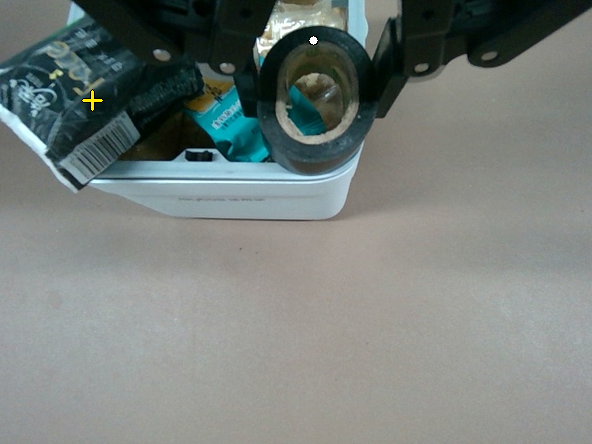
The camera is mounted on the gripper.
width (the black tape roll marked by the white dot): 1.7 inches
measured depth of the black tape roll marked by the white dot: 5.4 inches
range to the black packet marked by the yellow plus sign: 5.1 inches
